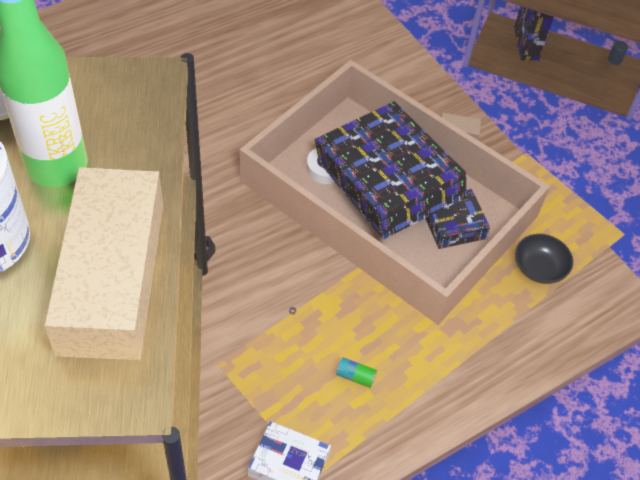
distance from camera to the battery near [356, 372]? [feet] Leave out the unit.
=> 4
how much behind the box near [106, 265] is the spot at [248, 153]
[feet] Leave out the unit.
=> 2
Could you estimate how far the spot at [508, 115] is from the camera? [feet] Leave out the unit.
=> 9
From the camera's point of view, is the spot at [362, 223] more than 10 feet away? (Y/N)
=> N.
How far are the spot at [362, 223] and the box near [106, 265] from each other? [feet] Leave out the unit.
=> 2
